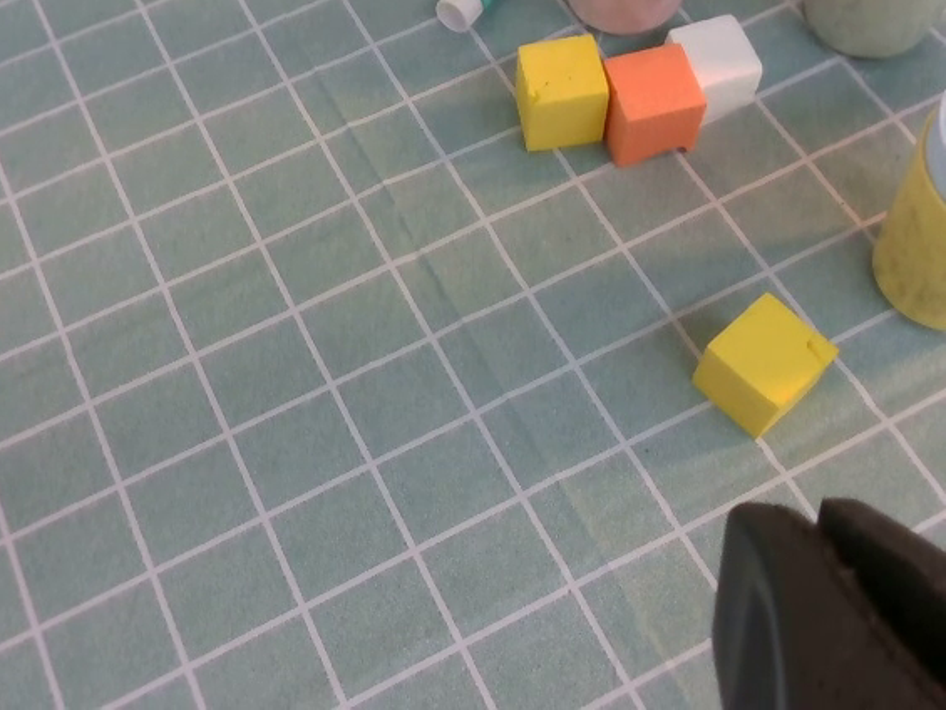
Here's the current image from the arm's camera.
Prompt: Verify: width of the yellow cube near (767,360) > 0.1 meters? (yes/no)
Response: no

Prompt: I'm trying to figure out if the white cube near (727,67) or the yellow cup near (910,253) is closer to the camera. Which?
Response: the yellow cup

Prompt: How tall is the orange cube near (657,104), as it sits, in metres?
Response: 0.037 meters

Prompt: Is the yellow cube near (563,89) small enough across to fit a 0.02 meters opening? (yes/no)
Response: no

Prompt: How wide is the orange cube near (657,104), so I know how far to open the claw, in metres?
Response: 0.039 meters

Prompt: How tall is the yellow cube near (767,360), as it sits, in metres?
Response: 0.035 meters

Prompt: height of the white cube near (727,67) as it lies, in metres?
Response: 0.030 meters

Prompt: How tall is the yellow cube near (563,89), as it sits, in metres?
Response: 0.038 meters

